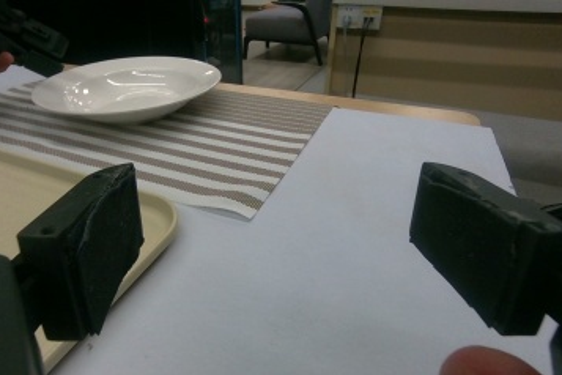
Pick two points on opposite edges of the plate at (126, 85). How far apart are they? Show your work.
Actual span ≈ 20.5 cm
Edges: (33, 89), (211, 89)
Span in pixels = 211 - 33 = 178 px
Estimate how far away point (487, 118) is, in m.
2.220
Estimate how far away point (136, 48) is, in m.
1.346
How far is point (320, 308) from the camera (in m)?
0.181
